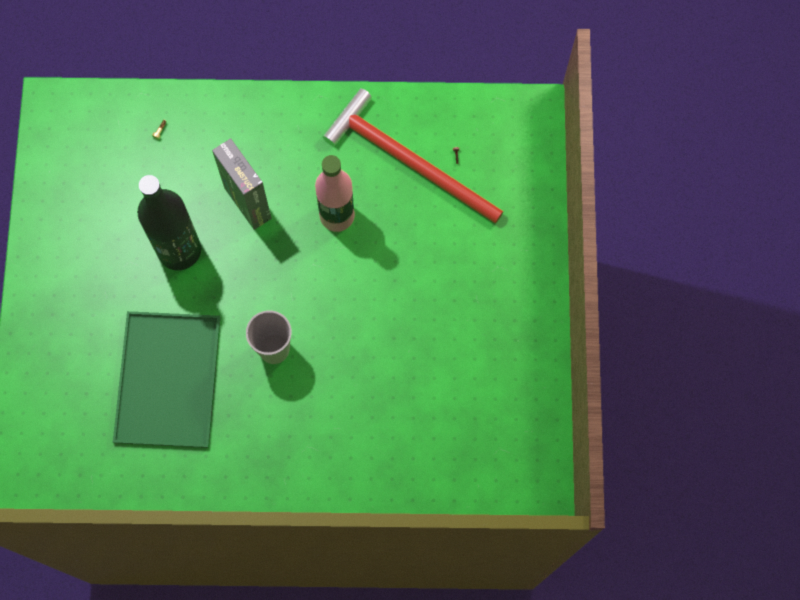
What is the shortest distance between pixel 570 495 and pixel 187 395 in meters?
0.646

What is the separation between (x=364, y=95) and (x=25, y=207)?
2.014ft

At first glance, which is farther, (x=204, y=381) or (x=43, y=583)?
(x=43, y=583)

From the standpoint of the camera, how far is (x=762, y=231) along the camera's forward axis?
3319mm

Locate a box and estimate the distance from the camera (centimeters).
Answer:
[242,183], 219.6 centimeters

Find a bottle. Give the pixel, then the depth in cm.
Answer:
(334,195), 220.7 cm

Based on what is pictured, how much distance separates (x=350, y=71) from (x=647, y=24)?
2.488ft

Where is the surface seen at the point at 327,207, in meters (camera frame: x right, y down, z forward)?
(-0.118, -0.151, 2.247)

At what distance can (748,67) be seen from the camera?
11.293ft

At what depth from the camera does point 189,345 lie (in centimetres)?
229.3

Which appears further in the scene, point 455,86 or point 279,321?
point 455,86

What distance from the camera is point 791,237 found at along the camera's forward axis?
3315 millimetres

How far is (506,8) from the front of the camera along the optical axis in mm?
3485

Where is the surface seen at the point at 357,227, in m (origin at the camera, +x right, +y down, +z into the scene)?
(-0.073, -0.124, 2.357)

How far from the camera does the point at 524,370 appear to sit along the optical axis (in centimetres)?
228.7

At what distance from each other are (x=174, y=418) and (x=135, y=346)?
14.1 cm

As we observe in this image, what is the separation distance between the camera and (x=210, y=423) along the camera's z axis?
225.2 cm

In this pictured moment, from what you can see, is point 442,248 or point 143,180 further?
point 442,248

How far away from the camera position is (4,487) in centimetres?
222.7
